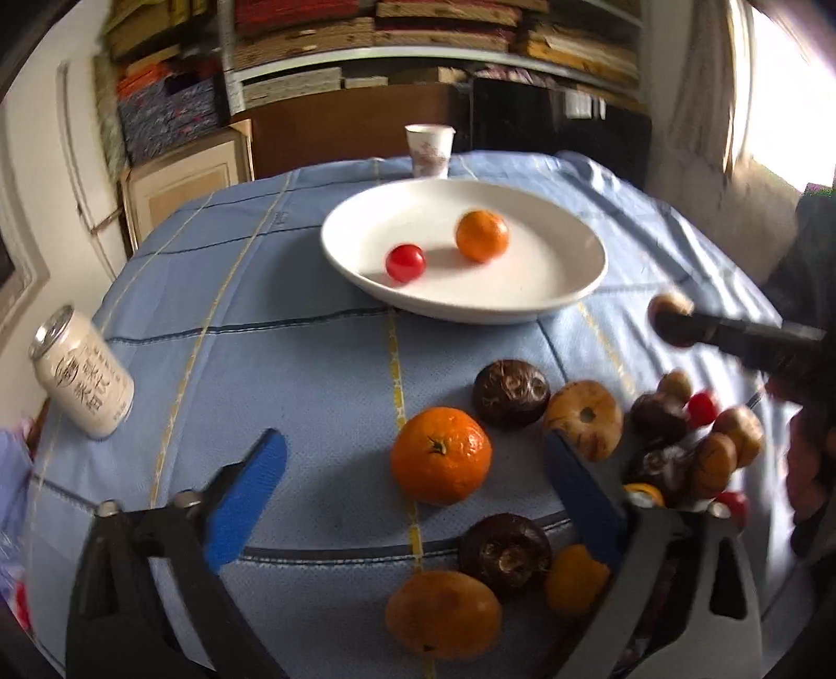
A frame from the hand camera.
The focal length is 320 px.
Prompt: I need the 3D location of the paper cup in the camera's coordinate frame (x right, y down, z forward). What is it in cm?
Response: [2.3, -28.4, 41.1]

